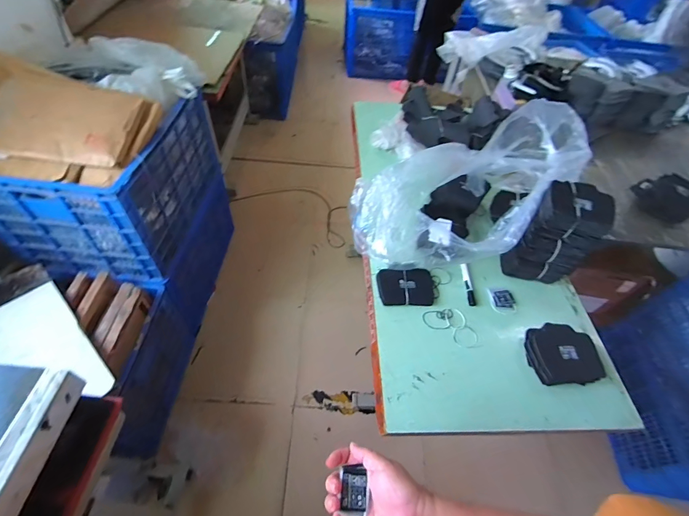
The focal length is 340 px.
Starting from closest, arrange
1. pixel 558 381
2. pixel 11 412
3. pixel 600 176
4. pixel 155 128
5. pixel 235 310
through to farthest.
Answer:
1. pixel 11 412
2. pixel 558 381
3. pixel 155 128
4. pixel 600 176
5. pixel 235 310

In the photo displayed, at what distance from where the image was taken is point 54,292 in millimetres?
1037

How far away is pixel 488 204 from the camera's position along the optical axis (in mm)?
1028

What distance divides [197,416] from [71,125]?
1.038m

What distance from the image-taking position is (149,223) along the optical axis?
3.628 feet

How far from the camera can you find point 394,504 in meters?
0.388

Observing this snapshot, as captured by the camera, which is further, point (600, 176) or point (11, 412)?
point (600, 176)

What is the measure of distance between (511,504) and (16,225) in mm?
1972

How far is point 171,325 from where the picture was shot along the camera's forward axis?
1275 millimetres

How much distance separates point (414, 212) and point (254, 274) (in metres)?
1.118

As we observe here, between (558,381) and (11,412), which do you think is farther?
(558,381)

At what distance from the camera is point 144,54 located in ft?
3.858

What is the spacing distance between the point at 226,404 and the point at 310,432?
0.353m

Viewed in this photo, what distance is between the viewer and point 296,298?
5.591 feet

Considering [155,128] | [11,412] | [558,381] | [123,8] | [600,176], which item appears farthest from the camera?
[123,8]

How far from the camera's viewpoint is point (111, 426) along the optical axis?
0.562 metres

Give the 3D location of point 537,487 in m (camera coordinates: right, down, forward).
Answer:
(0.746, 0.889, 1.332)

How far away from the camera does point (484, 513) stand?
4.319 feet

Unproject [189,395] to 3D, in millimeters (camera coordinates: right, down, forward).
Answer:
(-602, 537, 1340)

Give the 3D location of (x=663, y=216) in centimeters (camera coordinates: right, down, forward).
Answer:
(98.5, -12.8, 106.3)

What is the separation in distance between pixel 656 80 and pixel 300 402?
1968 mm

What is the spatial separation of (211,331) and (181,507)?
0.651 metres

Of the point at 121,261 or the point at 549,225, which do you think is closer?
the point at 549,225
